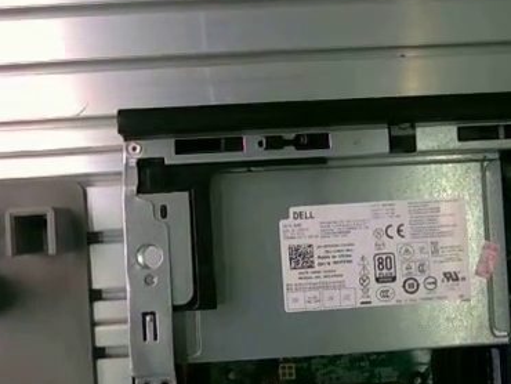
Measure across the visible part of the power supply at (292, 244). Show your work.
True size ~ 13.6 cm
Endpoints: (169, 252), (502, 232)
Size in the image = sqrt((502 - 169)**2 + (252 - 232)**2) = 334 px
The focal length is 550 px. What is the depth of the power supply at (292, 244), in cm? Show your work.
Depth = focal length * true size / size in the image = 550 * 13.6 / 334 = 22.4 cm
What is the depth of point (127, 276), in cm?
20.7
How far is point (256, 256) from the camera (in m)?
0.221
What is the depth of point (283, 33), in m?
0.383
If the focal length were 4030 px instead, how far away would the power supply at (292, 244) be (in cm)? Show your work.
Depth = focal length * true size / size in the image = 4030 * 13.6 / 334 = 164.1 cm
